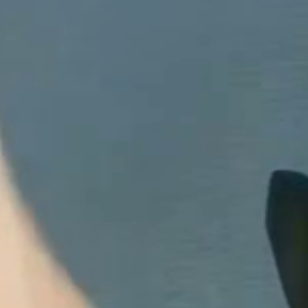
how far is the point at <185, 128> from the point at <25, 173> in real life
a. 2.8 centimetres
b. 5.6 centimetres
b.

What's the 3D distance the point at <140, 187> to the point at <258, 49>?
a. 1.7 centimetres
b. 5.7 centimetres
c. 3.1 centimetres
b.

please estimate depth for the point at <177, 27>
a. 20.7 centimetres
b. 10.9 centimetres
a.

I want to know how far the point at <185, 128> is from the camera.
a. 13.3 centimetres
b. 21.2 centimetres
b.

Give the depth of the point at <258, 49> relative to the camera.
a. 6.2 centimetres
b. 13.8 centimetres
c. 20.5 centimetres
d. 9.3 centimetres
c.

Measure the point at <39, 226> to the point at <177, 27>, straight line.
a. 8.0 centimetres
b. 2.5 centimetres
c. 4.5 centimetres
a.

